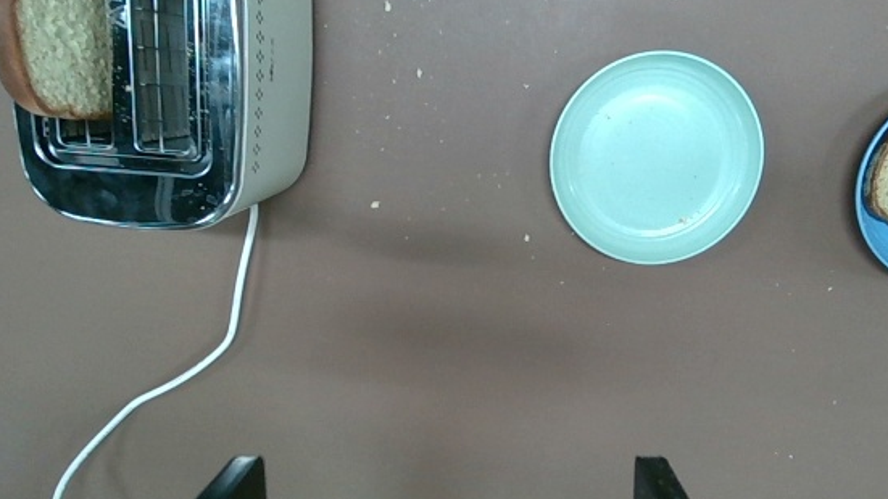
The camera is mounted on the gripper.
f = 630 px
Input: If the right half of the photo were blacked out, could you still see the toaster?
Output: yes
Input: To get closer to the toaster, which way should the gripper slide sideways in the camera's view, right or left?
Output: left
